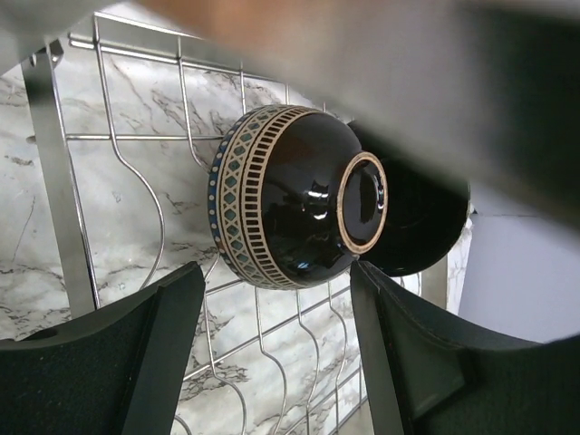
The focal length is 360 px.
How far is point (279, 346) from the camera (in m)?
0.310
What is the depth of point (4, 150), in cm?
15.9
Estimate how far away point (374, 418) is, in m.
0.108
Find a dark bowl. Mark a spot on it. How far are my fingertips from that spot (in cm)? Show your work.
Where the fingertips would meet: pixel (276, 266), depth ≈ 14.9 cm
Dark bowl: pixel (296, 204), depth ≈ 16.4 cm
Ahead = object depth - fingertip depth = 16.4 - 14.9 = 1.5 cm
Right of the fingertips ≈ 0.9 cm
Down from the fingertips ≈ -2.7 cm
Total distance = √(ahead² + right² + down²) = √(1.5² + 0.9² + (-2.7)²) = 3.2 cm
